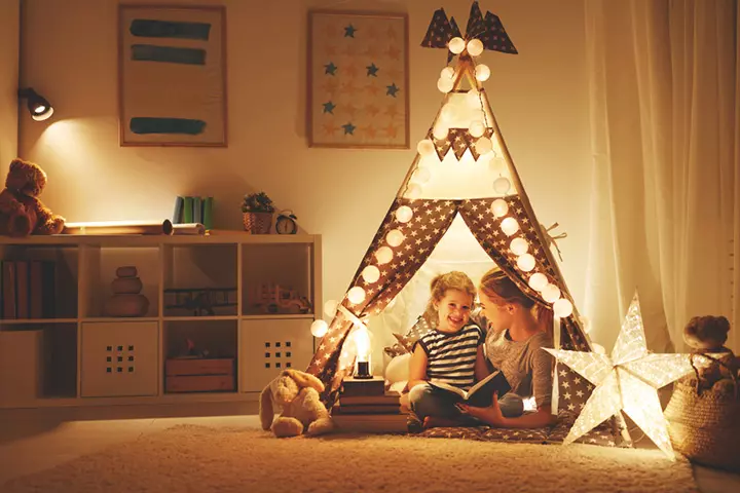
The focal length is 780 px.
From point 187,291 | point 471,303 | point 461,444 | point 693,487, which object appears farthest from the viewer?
point 187,291

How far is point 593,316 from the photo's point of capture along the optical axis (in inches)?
148

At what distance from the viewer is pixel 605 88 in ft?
12.1

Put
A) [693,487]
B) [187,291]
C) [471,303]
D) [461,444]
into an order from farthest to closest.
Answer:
1. [187,291]
2. [471,303]
3. [461,444]
4. [693,487]

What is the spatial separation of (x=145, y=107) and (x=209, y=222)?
25.5 inches

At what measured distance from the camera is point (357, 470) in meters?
2.23

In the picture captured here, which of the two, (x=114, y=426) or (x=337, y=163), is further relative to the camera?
(x=337, y=163)

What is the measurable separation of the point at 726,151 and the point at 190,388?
2324 millimetres

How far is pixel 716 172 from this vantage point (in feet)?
9.47

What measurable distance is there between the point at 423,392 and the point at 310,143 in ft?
5.04

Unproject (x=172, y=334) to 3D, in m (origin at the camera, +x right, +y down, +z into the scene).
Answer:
(-0.95, 0.42, 3.75)

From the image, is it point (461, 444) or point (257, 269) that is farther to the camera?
point (257, 269)

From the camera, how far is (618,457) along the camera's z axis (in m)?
2.40

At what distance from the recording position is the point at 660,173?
324cm

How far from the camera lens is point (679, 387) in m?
2.39

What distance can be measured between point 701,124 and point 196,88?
2275 mm

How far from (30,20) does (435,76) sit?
197 centimetres

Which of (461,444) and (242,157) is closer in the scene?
(461,444)

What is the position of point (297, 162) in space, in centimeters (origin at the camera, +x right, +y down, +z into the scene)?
(-36, -41, 384)

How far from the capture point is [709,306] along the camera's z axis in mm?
2902

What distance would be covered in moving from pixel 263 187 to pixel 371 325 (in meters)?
0.94

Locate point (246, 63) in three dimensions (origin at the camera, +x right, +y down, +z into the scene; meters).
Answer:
(-0.61, -0.90, 3.83)

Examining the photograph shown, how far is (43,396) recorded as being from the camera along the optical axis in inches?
131
